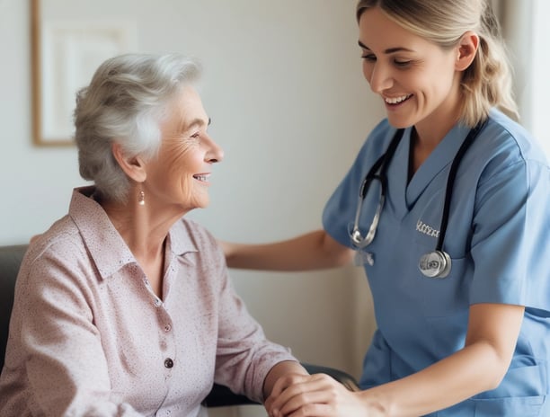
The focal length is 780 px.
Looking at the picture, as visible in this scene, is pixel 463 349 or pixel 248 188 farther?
pixel 248 188

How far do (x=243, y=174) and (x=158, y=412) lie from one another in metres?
0.93

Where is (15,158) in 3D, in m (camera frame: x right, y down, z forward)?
(-0.74, -0.14, 2.22)

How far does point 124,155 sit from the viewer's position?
5.65 ft

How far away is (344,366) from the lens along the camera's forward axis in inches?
105

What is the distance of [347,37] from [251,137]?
1.48 ft

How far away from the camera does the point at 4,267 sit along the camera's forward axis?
195 centimetres

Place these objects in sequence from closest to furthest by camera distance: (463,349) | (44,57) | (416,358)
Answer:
(463,349) < (416,358) < (44,57)

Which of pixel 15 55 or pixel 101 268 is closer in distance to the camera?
pixel 101 268

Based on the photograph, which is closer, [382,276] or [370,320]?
[382,276]

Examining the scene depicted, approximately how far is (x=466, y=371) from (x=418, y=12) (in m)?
0.75

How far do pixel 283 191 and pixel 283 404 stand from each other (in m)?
1.01

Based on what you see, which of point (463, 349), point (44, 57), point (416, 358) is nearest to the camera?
point (463, 349)

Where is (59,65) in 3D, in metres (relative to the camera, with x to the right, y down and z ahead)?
(-0.62, -0.41, 2.23)

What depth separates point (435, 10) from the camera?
1643 mm

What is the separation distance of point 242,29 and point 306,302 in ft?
2.99

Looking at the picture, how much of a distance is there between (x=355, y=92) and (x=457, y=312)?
1032 mm

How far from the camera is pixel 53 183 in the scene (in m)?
2.28

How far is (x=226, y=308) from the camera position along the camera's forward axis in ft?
6.39

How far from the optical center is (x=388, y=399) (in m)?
1.56

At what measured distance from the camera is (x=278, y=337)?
8.48 feet

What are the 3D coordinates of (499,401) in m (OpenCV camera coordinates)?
(0.49, 0.42, 1.70)

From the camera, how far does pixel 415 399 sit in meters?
1.56
